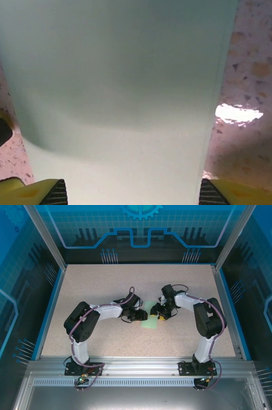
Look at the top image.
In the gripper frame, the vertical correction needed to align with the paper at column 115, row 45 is 4.5 cm up.
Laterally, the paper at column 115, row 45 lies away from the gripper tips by 0.6 cm left.
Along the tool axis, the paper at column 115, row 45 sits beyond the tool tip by 2.0 cm.
